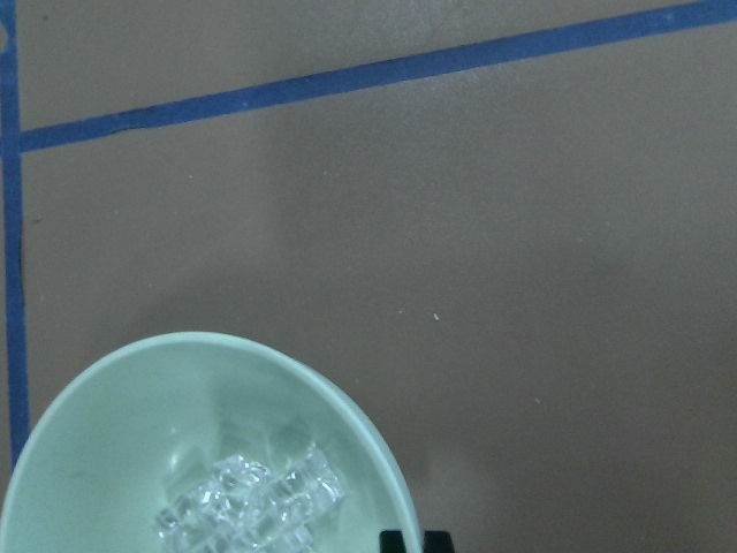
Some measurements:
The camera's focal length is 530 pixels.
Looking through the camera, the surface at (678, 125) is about 19.9 cm away.
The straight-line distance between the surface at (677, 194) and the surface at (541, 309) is 6.5 cm.
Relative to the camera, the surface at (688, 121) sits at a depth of 19.8 cm.
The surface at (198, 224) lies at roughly 22.4 cm from the camera.
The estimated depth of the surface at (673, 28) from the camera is 20.2 cm.
